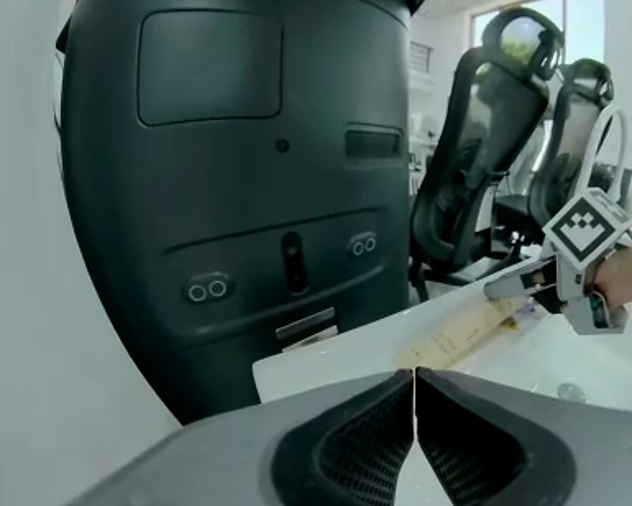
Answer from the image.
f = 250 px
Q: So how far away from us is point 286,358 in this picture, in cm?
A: The camera is 26.5 centimetres from point 286,358.
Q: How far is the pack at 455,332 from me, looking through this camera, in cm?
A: Somewhere near 26.6 centimetres.
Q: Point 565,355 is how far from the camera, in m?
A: 0.205 metres from the camera.
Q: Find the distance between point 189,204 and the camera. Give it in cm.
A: It's roughly 27.8 centimetres from the lens.
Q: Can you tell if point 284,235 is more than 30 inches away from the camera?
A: No
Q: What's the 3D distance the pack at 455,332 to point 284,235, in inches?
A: They're about 9.9 inches apart.
